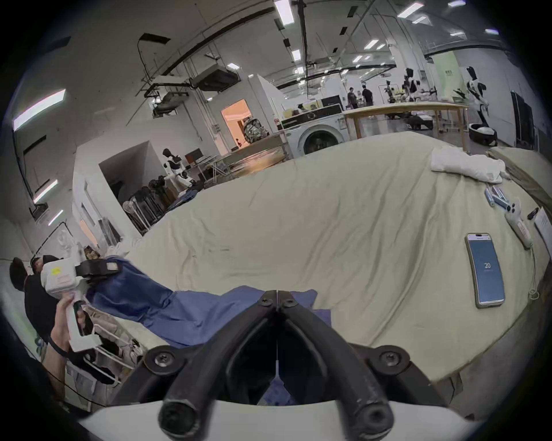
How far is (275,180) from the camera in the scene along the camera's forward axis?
2.591ft

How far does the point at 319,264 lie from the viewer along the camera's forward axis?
12.11 inches

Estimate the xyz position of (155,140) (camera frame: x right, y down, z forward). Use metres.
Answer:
(-3.949, -2.611, 3.967)

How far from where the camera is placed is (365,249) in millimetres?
286

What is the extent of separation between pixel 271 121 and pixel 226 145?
82.74 inches

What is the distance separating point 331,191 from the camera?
50.6 centimetres

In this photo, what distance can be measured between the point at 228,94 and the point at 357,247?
7.276 m

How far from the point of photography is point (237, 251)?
43.8 centimetres

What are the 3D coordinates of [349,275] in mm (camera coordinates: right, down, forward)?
(129, 97, 260)

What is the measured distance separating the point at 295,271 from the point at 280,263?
4.6cm

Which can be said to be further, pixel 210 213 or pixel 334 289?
pixel 210 213

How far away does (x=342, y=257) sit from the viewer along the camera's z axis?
29.6cm

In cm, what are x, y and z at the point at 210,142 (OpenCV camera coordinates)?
(-259.5, -306.5, 564.2)

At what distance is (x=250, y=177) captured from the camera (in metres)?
1.057

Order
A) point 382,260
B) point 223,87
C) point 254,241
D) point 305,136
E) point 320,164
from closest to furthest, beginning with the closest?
point 382,260 → point 254,241 → point 320,164 → point 305,136 → point 223,87

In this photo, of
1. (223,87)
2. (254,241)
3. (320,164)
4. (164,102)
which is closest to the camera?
(254,241)

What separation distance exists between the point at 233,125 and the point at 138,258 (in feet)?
22.217

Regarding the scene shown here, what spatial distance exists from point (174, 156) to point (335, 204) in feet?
14.120

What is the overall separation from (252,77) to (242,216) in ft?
22.343

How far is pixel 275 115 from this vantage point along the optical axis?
18.224 feet

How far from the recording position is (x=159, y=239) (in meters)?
0.752

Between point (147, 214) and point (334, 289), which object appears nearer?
point (334, 289)

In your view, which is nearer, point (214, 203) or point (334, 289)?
point (334, 289)
